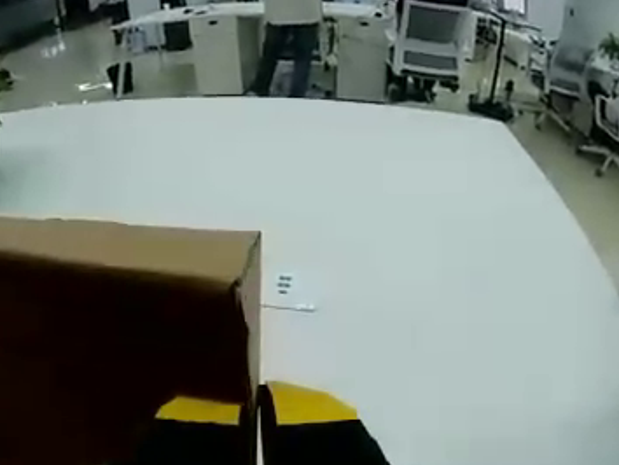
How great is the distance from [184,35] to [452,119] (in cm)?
413.2

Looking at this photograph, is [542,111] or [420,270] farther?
[542,111]

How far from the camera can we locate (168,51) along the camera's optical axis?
3893 millimetres

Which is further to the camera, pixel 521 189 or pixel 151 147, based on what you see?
pixel 151 147

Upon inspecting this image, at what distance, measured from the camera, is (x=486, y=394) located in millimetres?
304

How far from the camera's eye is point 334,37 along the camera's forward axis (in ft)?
8.361

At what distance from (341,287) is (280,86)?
103.37 inches

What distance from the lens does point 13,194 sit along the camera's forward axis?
514mm

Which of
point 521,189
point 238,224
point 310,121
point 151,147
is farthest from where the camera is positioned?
point 310,121

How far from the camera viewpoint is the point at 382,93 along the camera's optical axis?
275.4cm

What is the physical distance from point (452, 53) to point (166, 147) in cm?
209.5

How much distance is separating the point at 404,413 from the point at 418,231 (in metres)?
0.256

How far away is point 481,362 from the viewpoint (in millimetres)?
332

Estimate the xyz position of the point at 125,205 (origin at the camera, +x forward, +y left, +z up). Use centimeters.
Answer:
(50.0, 27.4, 4.0)

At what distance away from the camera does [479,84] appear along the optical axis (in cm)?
330.3

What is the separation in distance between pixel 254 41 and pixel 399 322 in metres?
2.967

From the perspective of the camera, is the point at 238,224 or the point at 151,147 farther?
the point at 151,147

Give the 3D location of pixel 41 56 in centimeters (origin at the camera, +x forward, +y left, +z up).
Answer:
(410.2, 406.1, 276.4)

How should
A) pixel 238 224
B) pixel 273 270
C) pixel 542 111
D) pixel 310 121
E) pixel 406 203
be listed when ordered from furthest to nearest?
1. pixel 542 111
2. pixel 310 121
3. pixel 406 203
4. pixel 238 224
5. pixel 273 270

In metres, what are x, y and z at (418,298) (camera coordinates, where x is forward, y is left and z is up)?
(0.397, -0.124, -0.073)

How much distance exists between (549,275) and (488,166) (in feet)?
0.908

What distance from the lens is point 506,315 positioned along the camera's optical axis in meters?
0.378

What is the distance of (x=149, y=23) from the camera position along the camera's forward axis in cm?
261.2
